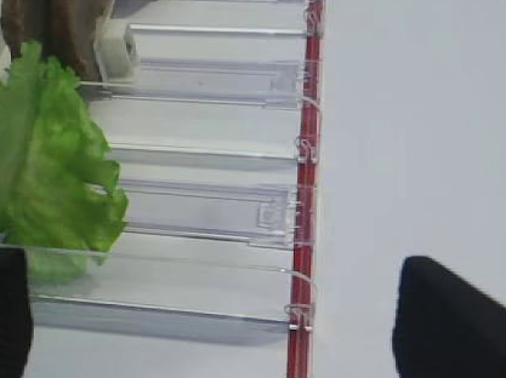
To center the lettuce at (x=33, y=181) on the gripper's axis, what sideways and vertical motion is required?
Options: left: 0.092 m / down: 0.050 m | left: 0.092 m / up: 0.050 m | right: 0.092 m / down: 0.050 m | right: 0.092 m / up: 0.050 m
left: 0.092 m / down: 0.050 m
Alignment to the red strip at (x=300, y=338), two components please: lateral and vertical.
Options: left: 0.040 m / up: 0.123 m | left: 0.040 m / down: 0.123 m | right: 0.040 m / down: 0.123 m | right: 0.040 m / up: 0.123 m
right: 0.040 m / down: 0.123 m
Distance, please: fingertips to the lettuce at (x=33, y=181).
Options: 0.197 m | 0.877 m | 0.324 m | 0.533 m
0.197 m
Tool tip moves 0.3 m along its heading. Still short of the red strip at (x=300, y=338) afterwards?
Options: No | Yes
No
